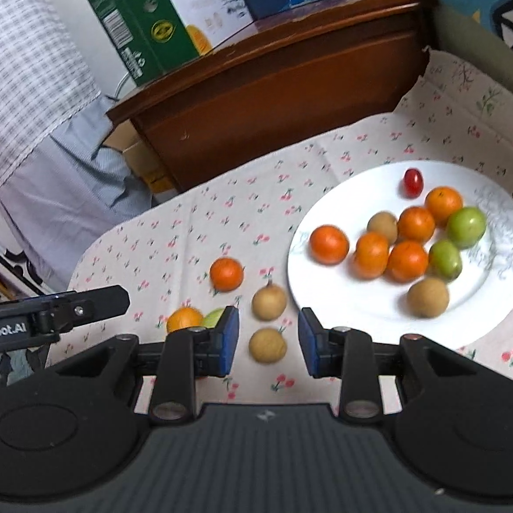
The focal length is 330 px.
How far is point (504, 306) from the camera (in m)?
0.17
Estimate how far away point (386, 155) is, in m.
0.35
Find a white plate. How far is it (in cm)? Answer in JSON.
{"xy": [492, 282], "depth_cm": 18.9}
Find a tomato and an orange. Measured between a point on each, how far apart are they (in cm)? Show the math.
Tomato: pixel (412, 177), depth ≈ 27.9 cm
Orange: pixel (329, 244), depth ≈ 25.6 cm
Gap across the image ≈ 10.6 cm
Depth gap = 27.9 - 25.6 = 2.3 cm
Distance = sqrt(gap across the image^2 + depth gap^2) = sqrt(10.6^2 + 2.3^2) = 10.8 cm
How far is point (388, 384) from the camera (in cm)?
18.4
